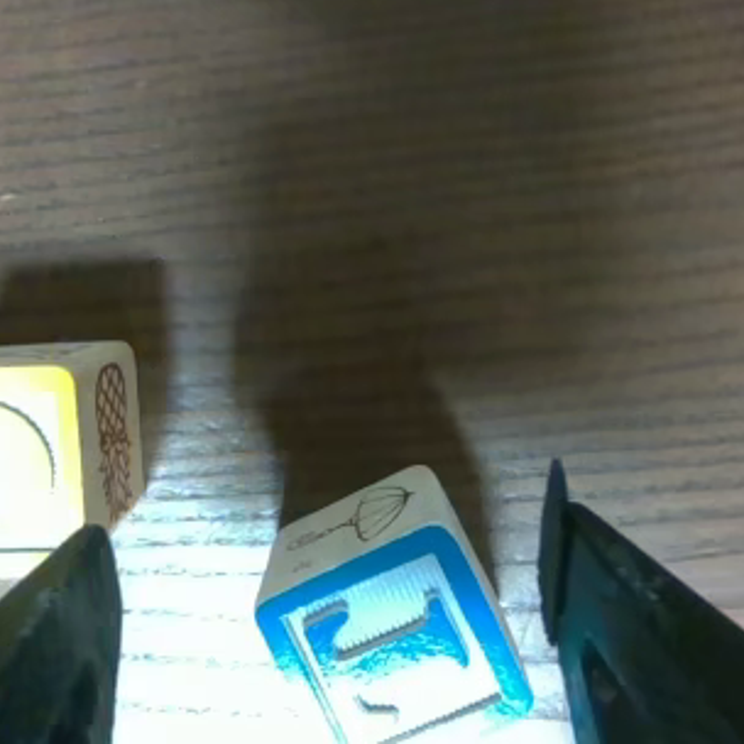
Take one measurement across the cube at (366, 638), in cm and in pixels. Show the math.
Real span ≈ 3.0 cm
Edges: (288, 676), (486, 581)
Apparent span = √((486 − 288)² + (676 − 581)²) = 220 px
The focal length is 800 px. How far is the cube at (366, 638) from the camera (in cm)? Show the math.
Distance = focal length × real span / apparent span = 800 × 3.0 / 220 = 10.9 cm
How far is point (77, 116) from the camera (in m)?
0.136
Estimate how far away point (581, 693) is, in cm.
8.6
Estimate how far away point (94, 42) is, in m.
0.135
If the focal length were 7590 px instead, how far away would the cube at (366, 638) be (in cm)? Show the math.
Distance = focal length × real span / apparent span = 7590 × 3.0 / 220 = 103.5 cm
